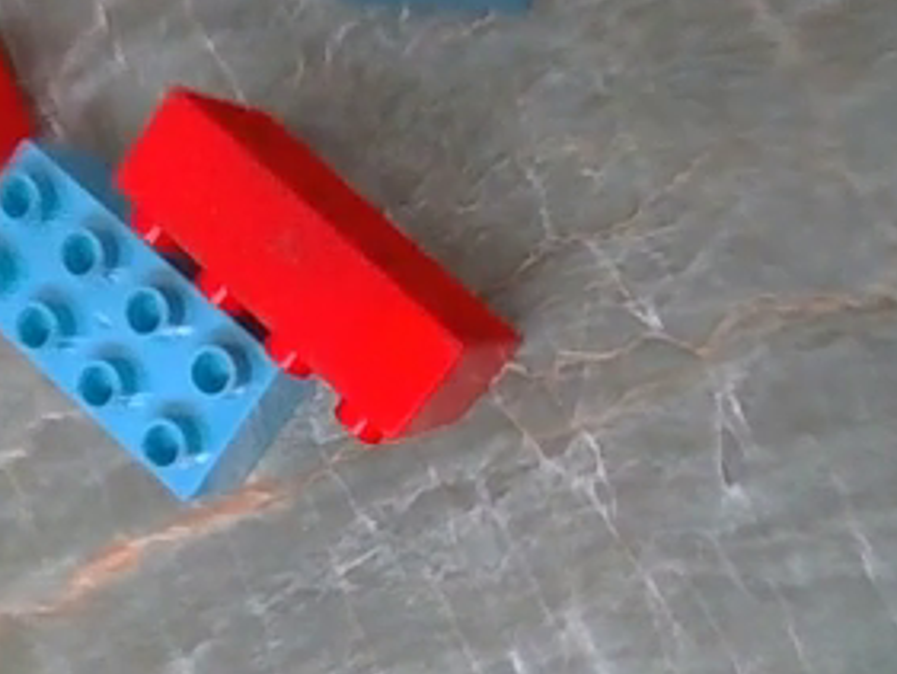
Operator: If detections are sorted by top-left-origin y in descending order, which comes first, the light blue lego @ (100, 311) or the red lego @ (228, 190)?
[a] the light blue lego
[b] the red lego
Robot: a
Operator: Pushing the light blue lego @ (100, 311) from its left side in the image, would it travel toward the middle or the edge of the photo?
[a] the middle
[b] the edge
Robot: a
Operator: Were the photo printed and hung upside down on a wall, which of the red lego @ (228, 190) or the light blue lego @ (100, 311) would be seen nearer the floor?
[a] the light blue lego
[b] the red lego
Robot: b
